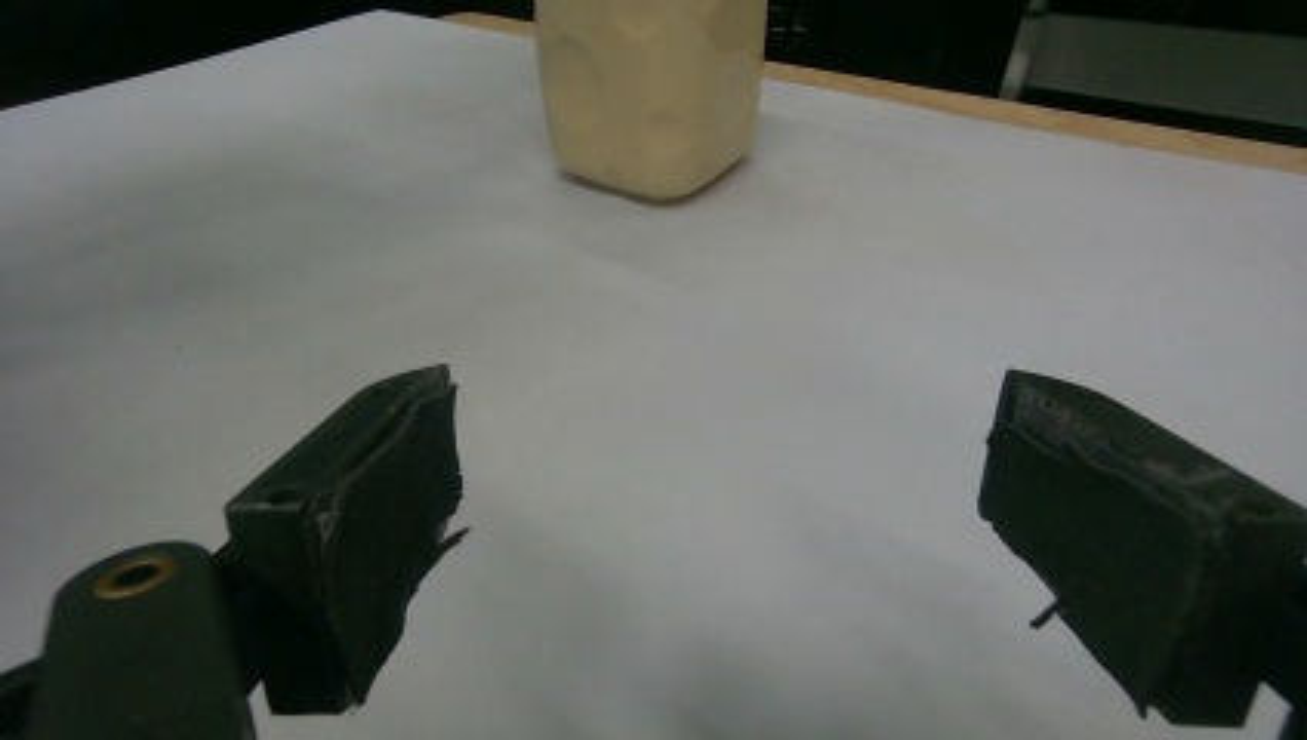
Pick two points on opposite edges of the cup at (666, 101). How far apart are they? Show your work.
Physical span ≈ 9.7 cm
Opposite edges: (544, 101), (756, 101)
Span in pixels = 756 − 544 = 212 px
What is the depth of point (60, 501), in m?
0.19
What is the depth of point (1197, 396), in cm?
20.2
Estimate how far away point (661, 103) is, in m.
0.27
